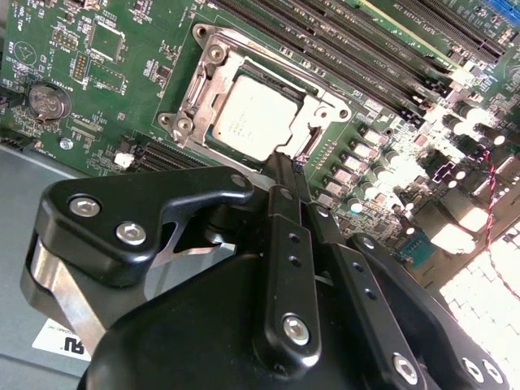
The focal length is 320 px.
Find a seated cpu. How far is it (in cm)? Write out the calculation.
Pixel: (258, 118)
Edge pixels: (225, 104), (288, 137)
Span in the image = sqrt((288 - 225)^2 + (137 - 104)^2) = 71 px
Physical span: about 4.2 cm
Depth = focal length * physical span / span in the image = 320 * 4.2 / 71 = 18.9 cm
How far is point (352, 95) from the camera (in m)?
0.19
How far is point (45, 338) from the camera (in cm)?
13.4
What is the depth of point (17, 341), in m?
0.13
